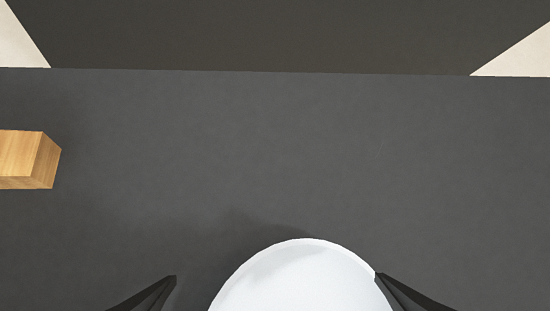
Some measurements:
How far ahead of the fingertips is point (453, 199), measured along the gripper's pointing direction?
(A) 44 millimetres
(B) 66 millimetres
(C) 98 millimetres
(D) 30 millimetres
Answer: (C)
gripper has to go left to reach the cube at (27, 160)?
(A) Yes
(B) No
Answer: (A)
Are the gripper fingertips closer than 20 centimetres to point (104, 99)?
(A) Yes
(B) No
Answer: (A)
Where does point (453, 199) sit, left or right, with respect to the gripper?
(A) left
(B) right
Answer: (B)
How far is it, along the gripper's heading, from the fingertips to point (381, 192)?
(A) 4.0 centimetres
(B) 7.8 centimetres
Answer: (B)
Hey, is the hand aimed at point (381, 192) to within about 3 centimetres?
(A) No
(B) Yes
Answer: (A)
